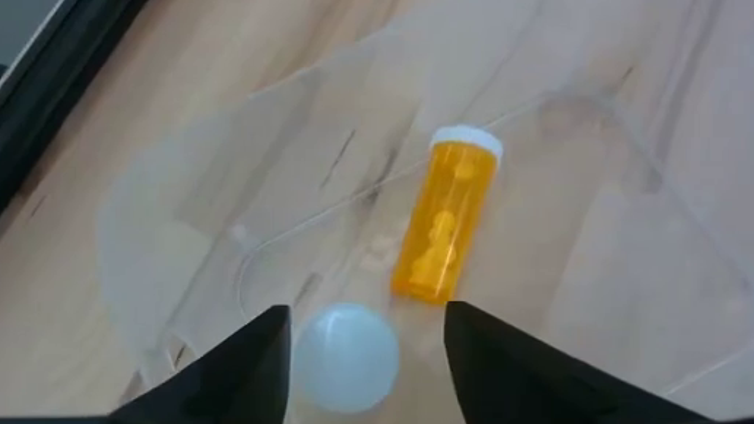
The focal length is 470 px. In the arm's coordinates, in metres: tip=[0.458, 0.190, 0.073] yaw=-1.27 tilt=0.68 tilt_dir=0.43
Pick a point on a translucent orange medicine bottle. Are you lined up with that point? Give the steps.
Translucent orange medicine bottle: pixel (465, 146)
Spot straight below the gripper: (365, 326)
Error right in the image ≈ 0.037 m
Error up in the image ≈ 0.069 m
Image right, in the arm's axes = (cos(yaw), sin(yaw)) = (cos(-1.27), sin(-1.27)) = (0.296, -0.955)
Image up, in the arm's axes = (-sin(yaw), cos(yaw)) = (0.955, 0.296)
Move = error right × image right + error up × image up = 0.037 × (0.296, -0.955) + 0.069 × (0.955, 0.296) = (0.077, -0.015) m
Target = tip + move = (0.458, 0.190) + (0.077, -0.015) = (0.535, 0.175) m
Length of the move = √(0.077² + (-0.015)²) = 0.078 m
Lined up (within 0.02 m)? 0.078 ≥ 0.02, so no
